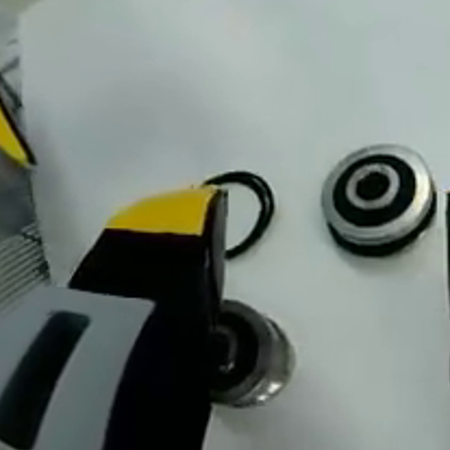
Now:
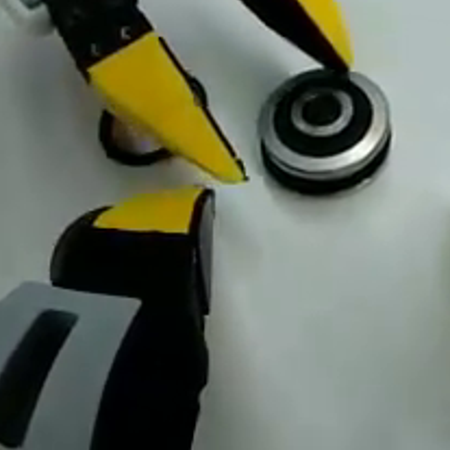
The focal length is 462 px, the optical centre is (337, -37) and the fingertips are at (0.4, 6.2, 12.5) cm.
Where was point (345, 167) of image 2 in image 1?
[400, 230]
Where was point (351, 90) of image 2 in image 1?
[393, 163]
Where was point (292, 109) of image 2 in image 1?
[347, 188]
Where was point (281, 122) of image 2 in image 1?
[340, 200]
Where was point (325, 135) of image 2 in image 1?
[379, 207]
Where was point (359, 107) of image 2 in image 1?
[404, 176]
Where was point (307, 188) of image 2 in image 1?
[369, 251]
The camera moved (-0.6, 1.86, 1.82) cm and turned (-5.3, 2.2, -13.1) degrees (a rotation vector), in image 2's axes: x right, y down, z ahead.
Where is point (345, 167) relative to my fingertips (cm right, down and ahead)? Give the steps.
In image 1: (400, 230)
Lens distortion: significant, but it mostly cancels in the depth
Corrected for the turn = (400, 230) rotated by (5.3, -2.2, 13.1) degrees = (325, 180)
Disparity in x = 325 - 345 = -20 px
Pixels from centre = 325 - 337 = -12 px
Depth = (focal length * move right - pixels from centre * move ahead) / disparity = (462 * (-0.6) - (-12) * 1.82) / (-20) = (-277.2 - (-21.84)) / (-20) = -255.36 / (-20) = 12.8 cm
Right of the camera ≈ 0.2 cm
Down from the camera ≈ 6.1 cm
Offset = (right, down, depth) - fingertips = (0.2, 6.1, 12.8) - (0.4, 6.2, 12.5) = (-0.2, -0.1, 0.3) cm
Between the fingers? yes
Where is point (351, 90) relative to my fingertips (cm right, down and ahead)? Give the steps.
In image 1: (393, 163)
Lens distortion: too large to triangulate
Depth by eye ≈ 14.5 cm
Right of the camera = (x - centre x) * depth / focal length = (351 - 337) * 14.5 / 462 = 0.4 cm
Down from the camera = (y - centre y) * depth / focal length = (90 - (-37)) * 14.5 / 462 = 4.0 cm
Offset = (right, down, depth) - fingertips = (0.4, 4.0, 14.5) - (0.4, 6.2, 12.5) = (0.0, -2.2, 2.0) cm
Between the fingers? no
